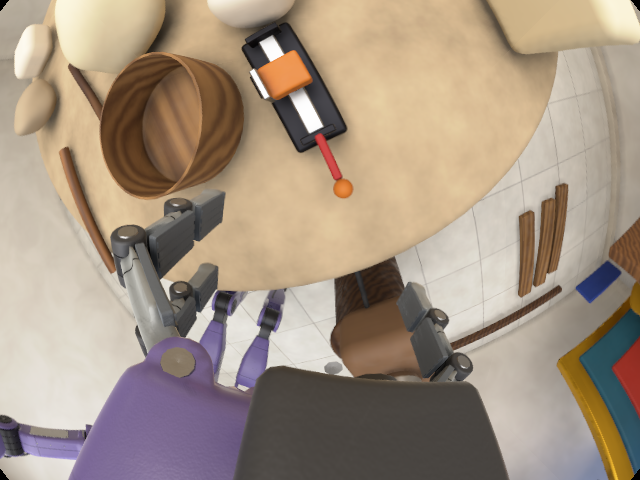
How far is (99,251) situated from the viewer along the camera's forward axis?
1.530 ft

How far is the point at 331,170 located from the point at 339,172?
11mm

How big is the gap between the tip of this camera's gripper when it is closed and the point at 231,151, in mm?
292

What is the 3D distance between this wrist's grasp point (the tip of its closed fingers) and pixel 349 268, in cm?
32.0

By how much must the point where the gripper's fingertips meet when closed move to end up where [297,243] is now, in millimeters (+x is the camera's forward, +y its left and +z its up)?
(294, 39, 13)

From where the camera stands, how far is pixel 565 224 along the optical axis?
1095 millimetres

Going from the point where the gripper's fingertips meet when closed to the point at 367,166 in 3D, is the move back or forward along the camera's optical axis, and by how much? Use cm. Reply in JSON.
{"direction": "forward", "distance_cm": 22.2}

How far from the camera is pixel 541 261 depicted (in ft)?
3.90

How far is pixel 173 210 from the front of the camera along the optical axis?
94 mm

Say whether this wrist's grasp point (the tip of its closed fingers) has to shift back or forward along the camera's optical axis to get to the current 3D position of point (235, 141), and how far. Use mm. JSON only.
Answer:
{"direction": "forward", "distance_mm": 189}

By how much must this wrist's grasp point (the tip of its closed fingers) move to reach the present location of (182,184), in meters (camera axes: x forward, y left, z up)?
(0.134, 0.189, 0.098)

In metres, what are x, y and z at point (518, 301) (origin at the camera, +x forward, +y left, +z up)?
(1.413, -1.624, -0.503)

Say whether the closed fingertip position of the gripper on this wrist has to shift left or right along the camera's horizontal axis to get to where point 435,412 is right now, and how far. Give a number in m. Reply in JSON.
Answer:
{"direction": "right", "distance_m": 0.017}

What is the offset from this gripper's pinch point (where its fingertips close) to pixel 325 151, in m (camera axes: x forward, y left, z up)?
(0.163, -0.012, 0.144)

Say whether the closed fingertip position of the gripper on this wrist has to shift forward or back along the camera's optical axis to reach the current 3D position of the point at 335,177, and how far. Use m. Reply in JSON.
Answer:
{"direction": "forward", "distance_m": 0.166}

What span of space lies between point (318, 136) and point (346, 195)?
9.5cm

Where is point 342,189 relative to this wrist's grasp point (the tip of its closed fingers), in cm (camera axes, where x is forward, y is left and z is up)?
(15.9, -3.4, 8.8)

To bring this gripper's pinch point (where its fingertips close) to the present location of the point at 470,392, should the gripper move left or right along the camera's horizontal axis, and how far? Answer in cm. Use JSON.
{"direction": "right", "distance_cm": 2.4}

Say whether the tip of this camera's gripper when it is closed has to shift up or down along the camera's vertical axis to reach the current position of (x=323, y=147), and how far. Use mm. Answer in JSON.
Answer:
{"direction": "up", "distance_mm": 150}
